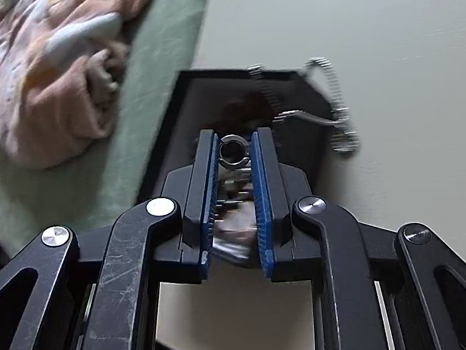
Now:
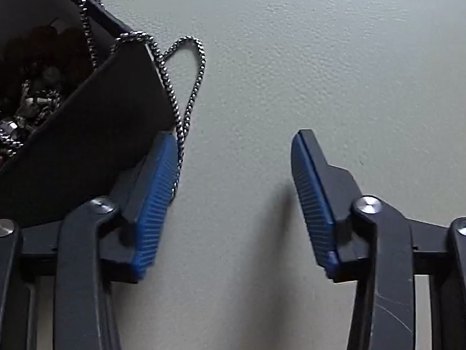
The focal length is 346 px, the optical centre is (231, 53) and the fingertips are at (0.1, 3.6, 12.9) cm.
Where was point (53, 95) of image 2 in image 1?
[269, 129]
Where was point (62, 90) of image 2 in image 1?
[269, 126]
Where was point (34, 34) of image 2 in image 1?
[226, 112]
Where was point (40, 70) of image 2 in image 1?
[247, 126]
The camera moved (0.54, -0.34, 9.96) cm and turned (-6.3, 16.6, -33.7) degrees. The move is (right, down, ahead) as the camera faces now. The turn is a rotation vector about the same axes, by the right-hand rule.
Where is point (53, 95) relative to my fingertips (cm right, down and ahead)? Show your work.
In image 1: (269, 129)
Lens distortion: too large to triangulate
Depth by eye ≈ 13.9 cm
Right of the camera ≈ -7.9 cm
Down from the camera ≈ 1.9 cm
From the fingertips = (right, down, depth) - fingertips = (-7.9, 1.9, 13.9) - (0.1, 3.6, 12.9) = (-8.0, -1.7, 1.0) cm
Would the fingertips close on that exact spot? no
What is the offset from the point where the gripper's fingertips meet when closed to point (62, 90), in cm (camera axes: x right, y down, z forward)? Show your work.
In image 1: (269, 126)
Lens distortion: too large to triangulate
Depth by eye ≈ 14.1 cm
Right of the camera ≈ -7.6 cm
Down from the camera ≈ 1.7 cm
From the fingertips = (right, down, depth) - fingertips = (-7.6, 1.7, 14.1) - (0.1, 3.6, 12.9) = (-7.7, -1.9, 1.2) cm
Would the fingertips close on that exact spot? no
